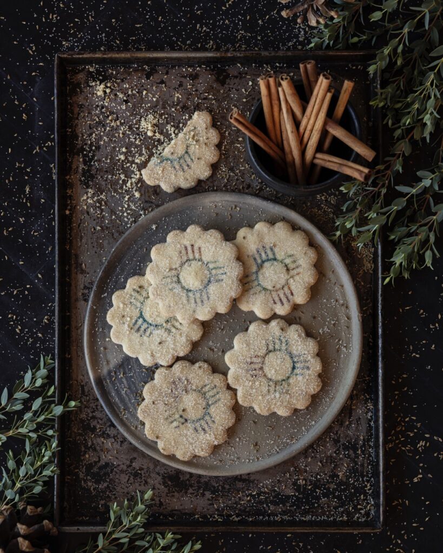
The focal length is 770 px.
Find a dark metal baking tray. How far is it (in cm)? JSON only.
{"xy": [111, 211], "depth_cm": 57.6}
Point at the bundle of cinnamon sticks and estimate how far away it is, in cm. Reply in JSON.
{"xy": [304, 128], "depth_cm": 54.3}
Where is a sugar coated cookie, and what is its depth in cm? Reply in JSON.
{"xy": [194, 274], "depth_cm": 56.1}
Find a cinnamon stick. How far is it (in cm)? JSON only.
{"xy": [336, 120], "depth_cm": 54.5}
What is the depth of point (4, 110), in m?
0.585
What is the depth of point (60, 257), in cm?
57.1
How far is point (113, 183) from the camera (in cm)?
57.6
